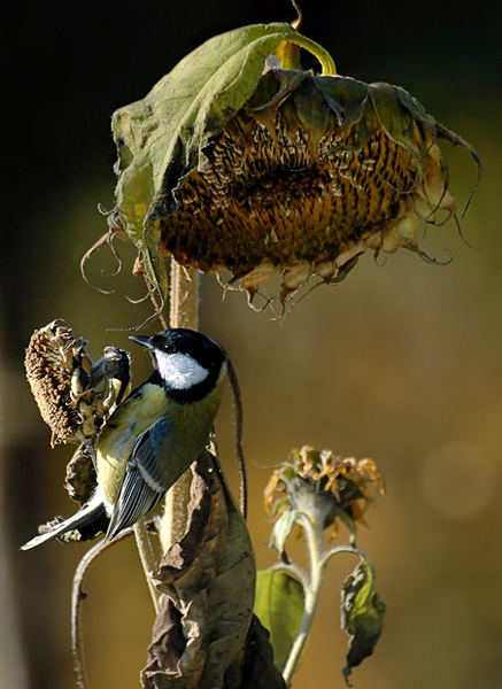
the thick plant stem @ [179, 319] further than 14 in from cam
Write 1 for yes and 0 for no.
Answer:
1
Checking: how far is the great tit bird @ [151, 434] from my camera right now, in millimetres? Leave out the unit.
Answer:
726
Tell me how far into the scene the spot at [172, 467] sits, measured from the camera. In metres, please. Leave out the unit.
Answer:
0.717
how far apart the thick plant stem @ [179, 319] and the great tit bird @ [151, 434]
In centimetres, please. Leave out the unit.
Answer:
5.9
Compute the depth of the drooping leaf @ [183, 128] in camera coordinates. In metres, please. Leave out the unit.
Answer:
0.676
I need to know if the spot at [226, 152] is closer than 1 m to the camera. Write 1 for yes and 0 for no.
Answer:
1
